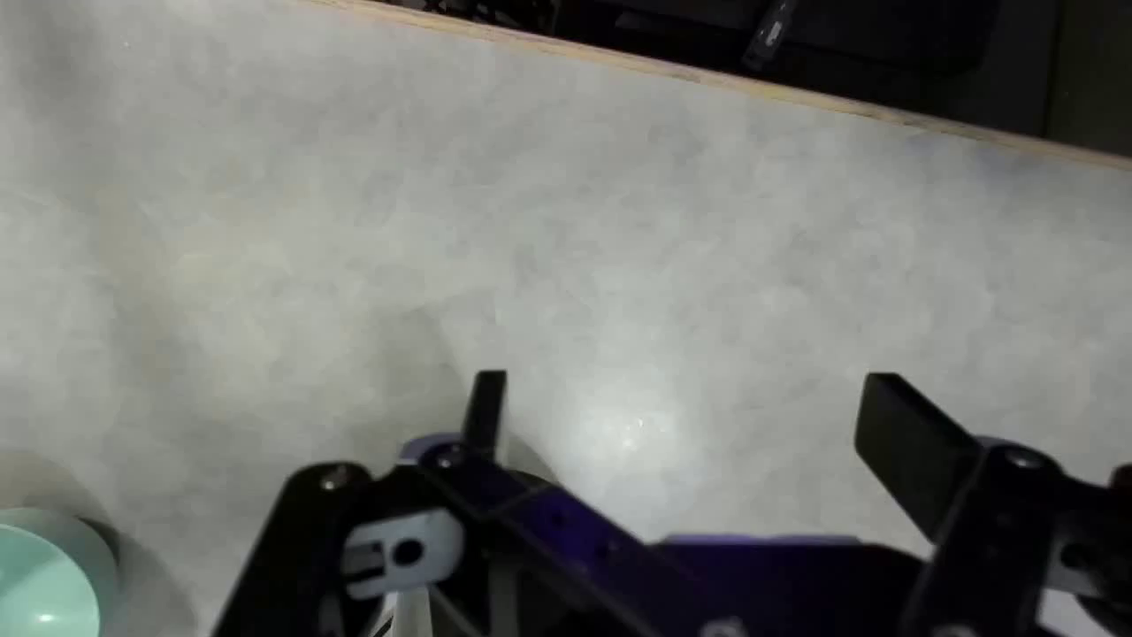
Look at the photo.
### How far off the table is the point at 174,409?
About 0.000 metres.

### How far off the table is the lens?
About 0.537 metres.

